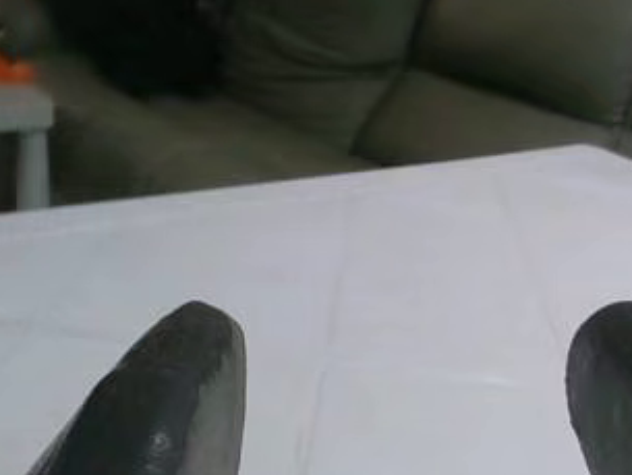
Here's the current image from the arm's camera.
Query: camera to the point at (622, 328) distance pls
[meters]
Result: 0.092 m
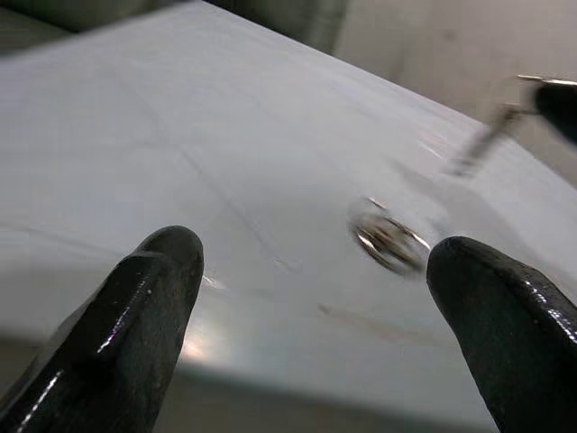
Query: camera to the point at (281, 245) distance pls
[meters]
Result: 0.163 m
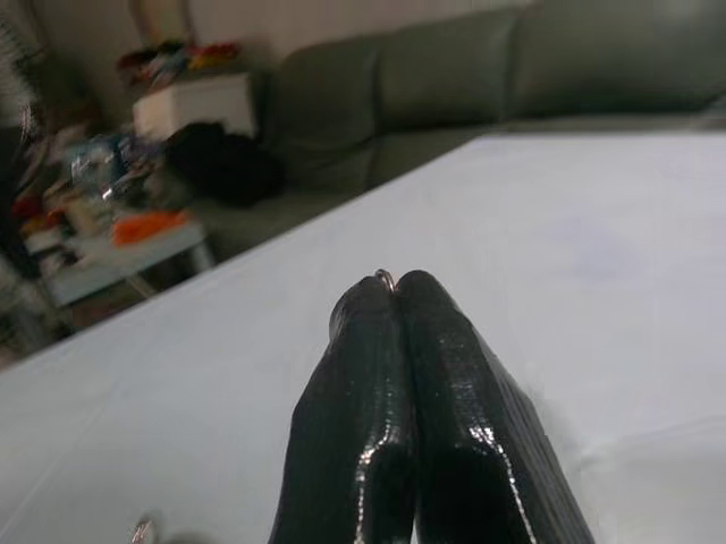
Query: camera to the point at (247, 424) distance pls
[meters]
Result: 0.206 m
